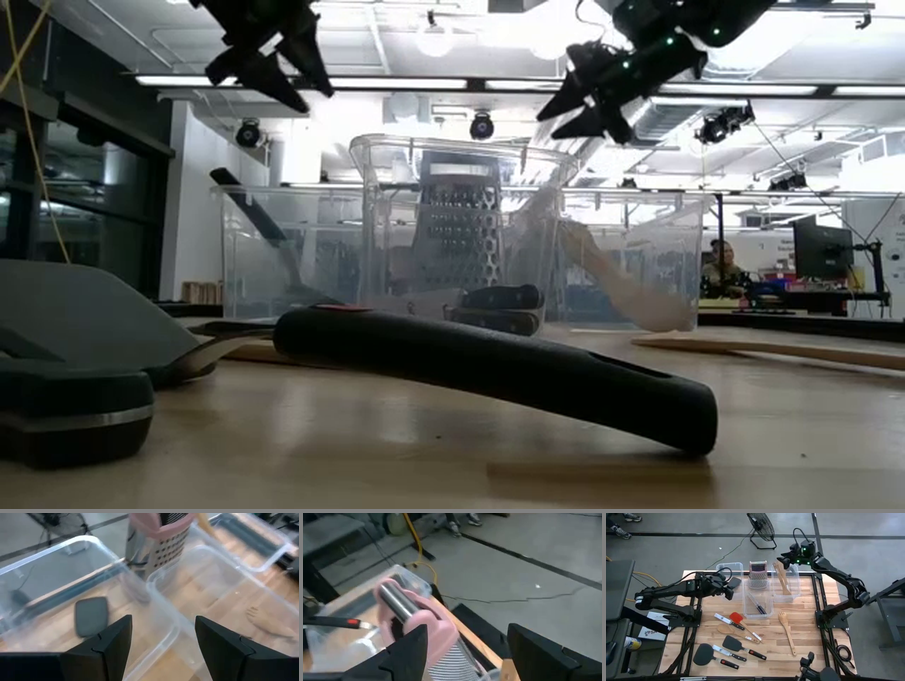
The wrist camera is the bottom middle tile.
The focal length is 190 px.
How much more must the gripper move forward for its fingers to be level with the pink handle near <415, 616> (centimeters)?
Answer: 7.0 centimeters
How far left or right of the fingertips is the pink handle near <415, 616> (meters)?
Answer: 0.047 meters to the left
